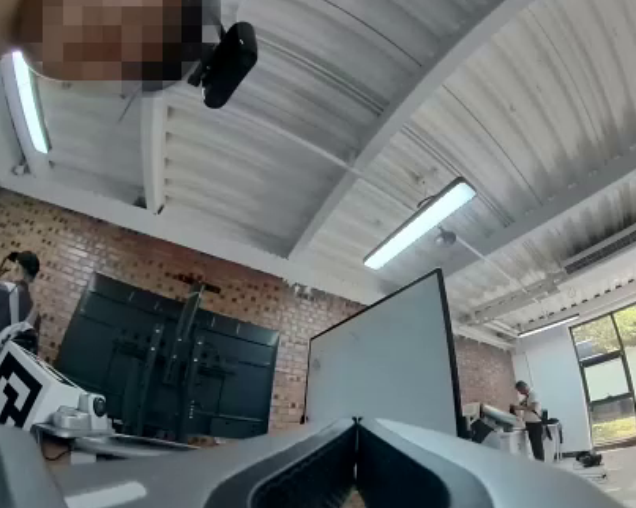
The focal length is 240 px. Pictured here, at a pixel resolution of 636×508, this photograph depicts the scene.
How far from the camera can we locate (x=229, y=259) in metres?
2.175

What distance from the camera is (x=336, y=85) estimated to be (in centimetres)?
132.7

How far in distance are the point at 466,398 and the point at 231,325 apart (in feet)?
10.614

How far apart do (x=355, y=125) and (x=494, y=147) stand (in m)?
0.993

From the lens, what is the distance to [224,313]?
1.892 m

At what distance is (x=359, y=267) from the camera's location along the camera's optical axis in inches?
106.96

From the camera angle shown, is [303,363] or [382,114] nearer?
[382,114]

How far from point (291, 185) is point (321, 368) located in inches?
55.08

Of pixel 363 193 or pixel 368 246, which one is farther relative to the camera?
pixel 368 246

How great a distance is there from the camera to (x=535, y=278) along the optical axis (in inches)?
93.09

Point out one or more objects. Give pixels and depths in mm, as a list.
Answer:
- whiteboard (390, 358): 858 mm

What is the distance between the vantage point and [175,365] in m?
0.976

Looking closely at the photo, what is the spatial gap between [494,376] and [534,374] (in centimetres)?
73.3

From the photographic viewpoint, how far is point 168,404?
2.867ft

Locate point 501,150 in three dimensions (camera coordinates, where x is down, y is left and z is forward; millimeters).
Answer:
(-825, -1269, 1405)

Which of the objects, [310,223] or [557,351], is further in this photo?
[557,351]

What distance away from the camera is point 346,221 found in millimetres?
2202

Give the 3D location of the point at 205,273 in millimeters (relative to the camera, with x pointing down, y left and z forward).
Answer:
(142, 957, 2008)
